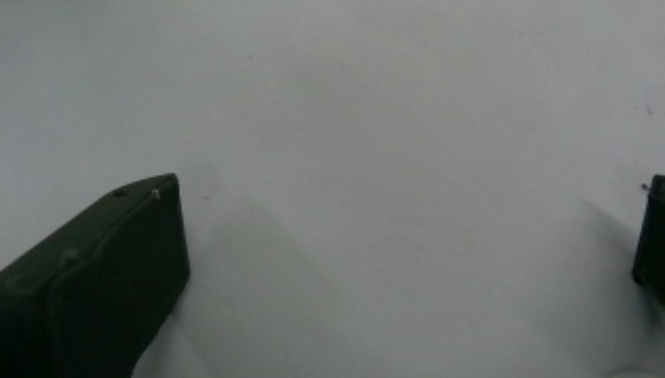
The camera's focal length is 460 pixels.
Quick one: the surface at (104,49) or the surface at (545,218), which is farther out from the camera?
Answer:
the surface at (104,49)
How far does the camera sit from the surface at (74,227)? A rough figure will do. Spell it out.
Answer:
seven centimetres
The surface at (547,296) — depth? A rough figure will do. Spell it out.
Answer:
nine centimetres
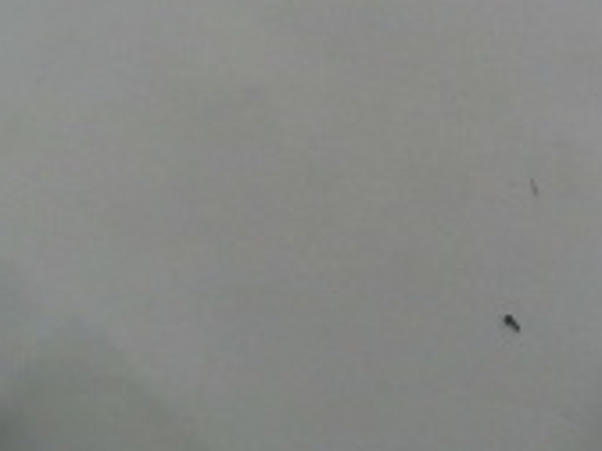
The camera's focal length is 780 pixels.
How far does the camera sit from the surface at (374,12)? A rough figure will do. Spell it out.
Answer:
thirteen centimetres
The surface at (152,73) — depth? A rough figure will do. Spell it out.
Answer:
twelve centimetres
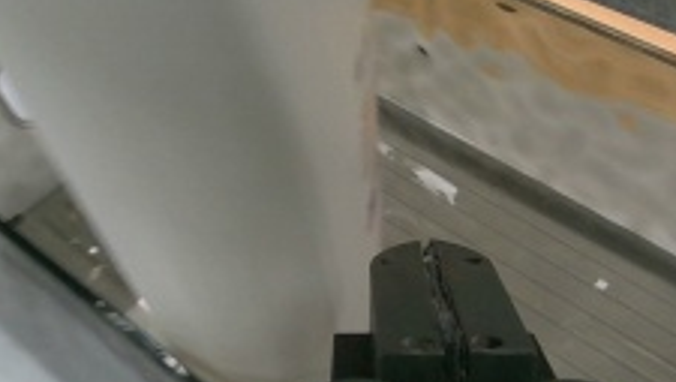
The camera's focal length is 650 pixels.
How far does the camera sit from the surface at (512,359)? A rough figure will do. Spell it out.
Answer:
eight centimetres
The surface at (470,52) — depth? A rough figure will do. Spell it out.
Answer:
twenty-four centimetres
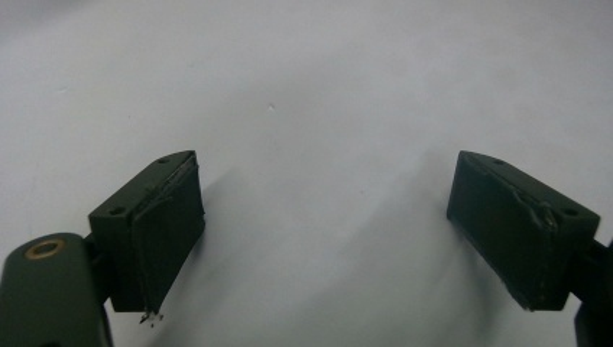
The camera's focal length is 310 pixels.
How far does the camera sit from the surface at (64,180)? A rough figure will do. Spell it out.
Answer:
eleven centimetres
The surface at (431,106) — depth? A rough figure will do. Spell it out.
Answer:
twelve centimetres
